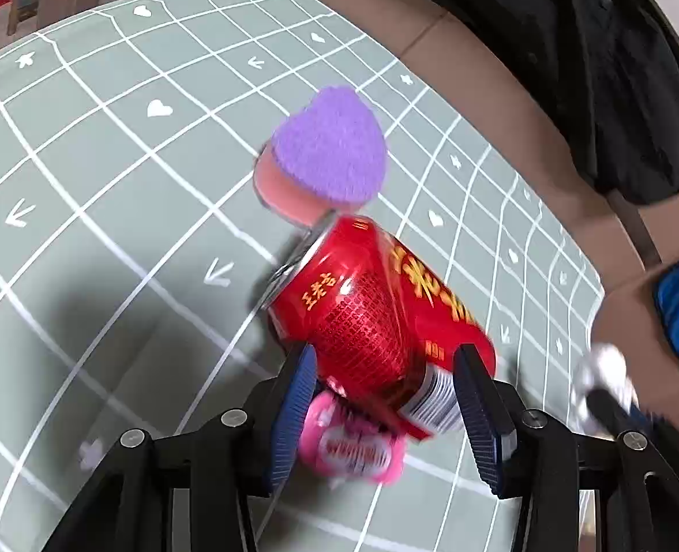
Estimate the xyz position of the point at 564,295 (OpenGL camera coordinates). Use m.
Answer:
(0.259, -0.026, -0.352)

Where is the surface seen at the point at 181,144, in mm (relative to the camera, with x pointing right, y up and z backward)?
(-86, 68, -167)

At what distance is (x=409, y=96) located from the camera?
0.322 metres

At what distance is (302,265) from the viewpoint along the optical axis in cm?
12.2

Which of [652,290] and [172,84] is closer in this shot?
[172,84]

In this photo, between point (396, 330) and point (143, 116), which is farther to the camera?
point (143, 116)

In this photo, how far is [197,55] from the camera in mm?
195

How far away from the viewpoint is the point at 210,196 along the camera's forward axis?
0.167m

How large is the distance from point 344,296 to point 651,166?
382 mm

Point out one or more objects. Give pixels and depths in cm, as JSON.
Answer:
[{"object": "wad", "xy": [607, 370], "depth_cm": 17.0}, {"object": "dented red drink can", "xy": [376, 306], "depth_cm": 12.4}, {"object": "pink wrapper", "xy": [353, 450], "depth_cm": 13.5}, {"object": "purple-topped pink sponge", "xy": [330, 156], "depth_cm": 18.2}]

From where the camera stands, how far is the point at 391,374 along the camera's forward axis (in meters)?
0.124

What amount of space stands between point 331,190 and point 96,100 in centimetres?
14.5

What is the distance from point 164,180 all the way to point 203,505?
0.147 metres

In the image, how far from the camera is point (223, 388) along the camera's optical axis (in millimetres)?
135

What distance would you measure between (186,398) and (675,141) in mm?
464

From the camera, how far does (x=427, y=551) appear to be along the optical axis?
0.144 metres

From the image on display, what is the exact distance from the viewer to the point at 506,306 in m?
0.272

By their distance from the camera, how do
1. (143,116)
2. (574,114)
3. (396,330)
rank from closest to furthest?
(396,330) < (143,116) < (574,114)
